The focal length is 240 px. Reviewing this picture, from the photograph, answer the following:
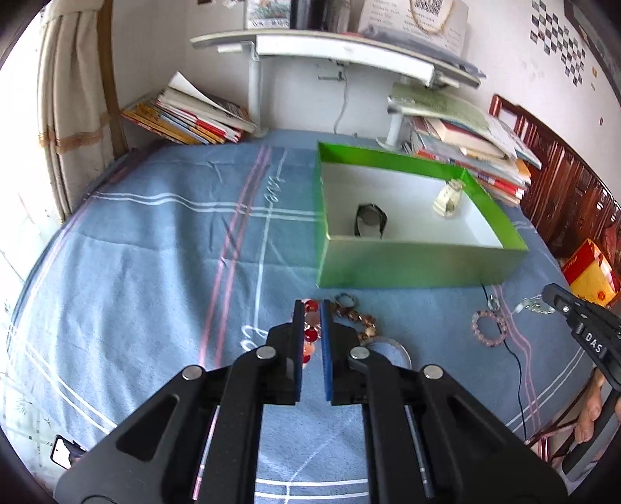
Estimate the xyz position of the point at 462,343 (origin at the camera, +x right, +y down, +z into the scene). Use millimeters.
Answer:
(165, 105, 205)

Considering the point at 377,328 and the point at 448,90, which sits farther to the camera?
the point at 448,90

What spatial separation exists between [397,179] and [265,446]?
0.397 meters

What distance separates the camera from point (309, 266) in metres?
0.261

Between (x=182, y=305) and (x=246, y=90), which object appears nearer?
(x=182, y=305)

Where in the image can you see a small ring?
(493, 301)

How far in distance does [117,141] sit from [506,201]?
89.9 centimetres

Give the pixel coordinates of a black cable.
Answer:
(520,369)

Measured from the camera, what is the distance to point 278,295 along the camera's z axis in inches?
9.17

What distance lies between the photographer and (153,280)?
0.224 metres

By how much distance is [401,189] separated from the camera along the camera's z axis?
379 mm

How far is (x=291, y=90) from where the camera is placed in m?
0.505

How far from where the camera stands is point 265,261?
261 millimetres

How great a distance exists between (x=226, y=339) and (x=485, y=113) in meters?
0.642

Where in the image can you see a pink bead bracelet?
[490, 330]

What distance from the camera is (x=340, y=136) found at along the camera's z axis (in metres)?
0.574

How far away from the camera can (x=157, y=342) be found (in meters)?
0.178

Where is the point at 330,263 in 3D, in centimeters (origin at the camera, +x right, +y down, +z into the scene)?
(1.8, 1.6, 21.3)

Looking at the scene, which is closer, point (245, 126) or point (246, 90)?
point (245, 126)

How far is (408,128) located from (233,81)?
0.464m
